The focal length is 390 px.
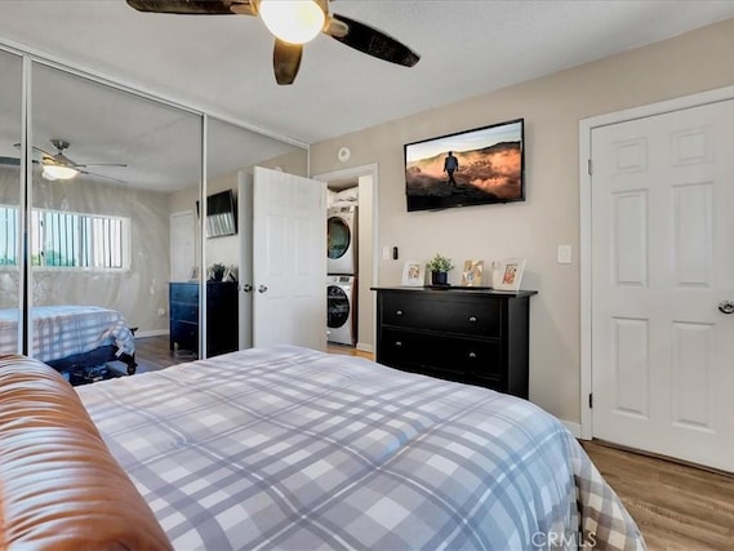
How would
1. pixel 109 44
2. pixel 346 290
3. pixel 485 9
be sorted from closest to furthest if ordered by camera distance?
pixel 485 9, pixel 109 44, pixel 346 290

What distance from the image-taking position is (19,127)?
239 centimetres

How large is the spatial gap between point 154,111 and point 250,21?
52.5 inches

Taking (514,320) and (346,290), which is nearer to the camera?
(514,320)

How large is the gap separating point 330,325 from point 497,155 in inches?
135

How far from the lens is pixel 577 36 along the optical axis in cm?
223

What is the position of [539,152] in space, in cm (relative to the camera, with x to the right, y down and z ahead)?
(122, -86, 274)

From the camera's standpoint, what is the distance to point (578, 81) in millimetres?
2564

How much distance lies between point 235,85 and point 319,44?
2.84ft

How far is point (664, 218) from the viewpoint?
226 centimetres

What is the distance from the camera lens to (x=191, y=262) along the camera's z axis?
10.8 feet

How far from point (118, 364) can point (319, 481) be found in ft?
9.11

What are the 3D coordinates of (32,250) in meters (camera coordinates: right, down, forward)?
(-2.00, -0.15, 2.45)

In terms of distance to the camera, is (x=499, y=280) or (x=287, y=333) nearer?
(x=499, y=280)

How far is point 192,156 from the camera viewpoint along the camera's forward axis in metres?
3.29

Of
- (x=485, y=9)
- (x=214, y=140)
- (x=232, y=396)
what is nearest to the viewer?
(x=232, y=396)

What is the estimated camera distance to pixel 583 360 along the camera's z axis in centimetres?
254

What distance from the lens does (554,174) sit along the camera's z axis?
2670 mm

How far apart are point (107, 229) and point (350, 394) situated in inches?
96.7

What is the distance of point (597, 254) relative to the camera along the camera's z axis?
2498 mm

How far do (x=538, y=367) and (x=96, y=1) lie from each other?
335cm

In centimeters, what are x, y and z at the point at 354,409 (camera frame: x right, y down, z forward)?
(-4, 38, 114)
